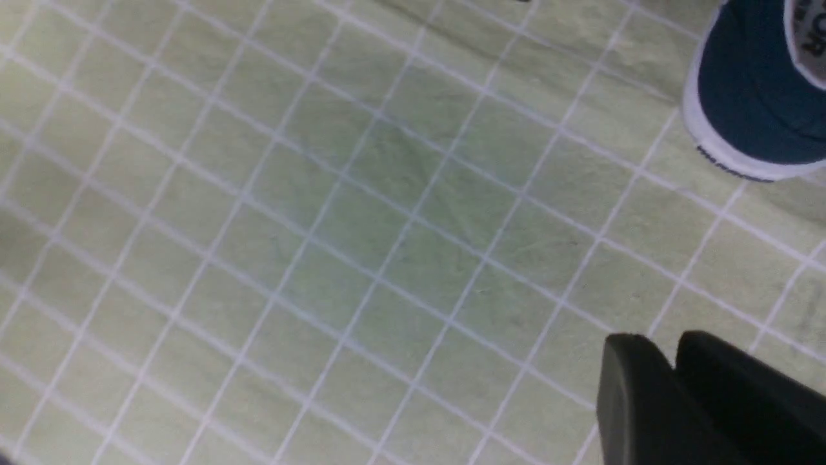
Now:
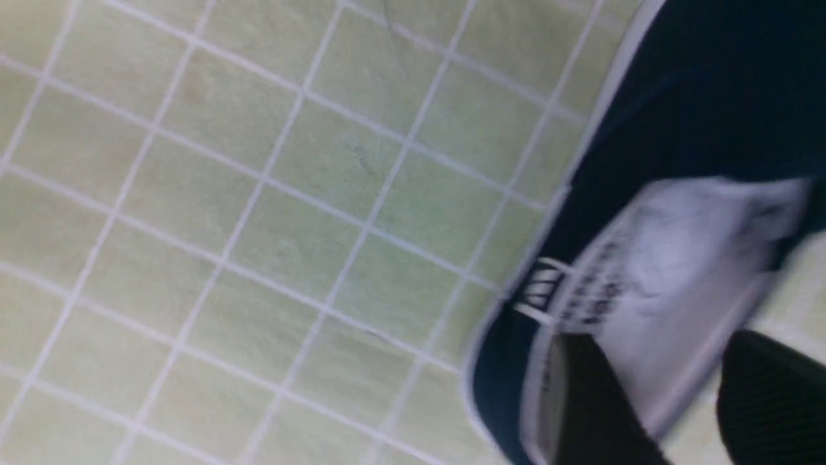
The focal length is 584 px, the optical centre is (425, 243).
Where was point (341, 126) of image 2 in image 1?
[262, 224]
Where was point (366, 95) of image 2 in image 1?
[280, 203]
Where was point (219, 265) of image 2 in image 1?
[176, 317]
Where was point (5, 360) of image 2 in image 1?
[42, 368]
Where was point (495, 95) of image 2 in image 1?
[372, 206]
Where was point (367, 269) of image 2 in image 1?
[275, 328]
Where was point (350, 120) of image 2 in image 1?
[268, 220]
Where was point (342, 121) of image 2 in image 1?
[263, 221]
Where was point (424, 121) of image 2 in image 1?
[320, 223]
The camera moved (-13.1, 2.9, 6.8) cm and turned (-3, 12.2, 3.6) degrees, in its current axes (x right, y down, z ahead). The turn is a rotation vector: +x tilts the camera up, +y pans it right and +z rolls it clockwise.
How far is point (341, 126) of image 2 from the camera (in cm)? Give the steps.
Match in image 1: (262, 224)
Lens distortion: small
With the camera's turn undone = (262, 224) rotated by (3, -12.2, -3.6) degrees = (115, 206)
Shift in x = 115 - 341 = -226 px
Pixels from centre = 115 - 425 = -310 px
Depth = (focal length * move right - pixels from centre * move ahead) / shift = (584 * (-13.1) - (-310) * 6.8) / (-226) = (-7650.4 - (-2108)) / (-226) = -5542.4 / (-226) = 24.5 cm
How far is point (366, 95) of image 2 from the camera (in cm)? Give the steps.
Match in image 1: (280, 203)
Lens distortion: small
With the camera's turn undone = (280, 203) rotated by (3, -12.2, -3.6) degrees = (134, 182)
Shift in x = 134 - 366 = -232 px
Pixels from centre = 134 - 425 = -291 px
Depth = (focal length * move right - pixels from centre * move ahead) / shift = (584 * (-13.1) - (-291) * 6.8) / (-232) = (-7650.4 - (-1978.8)) / (-232) = -5671.6 / (-232) = 24.4 cm
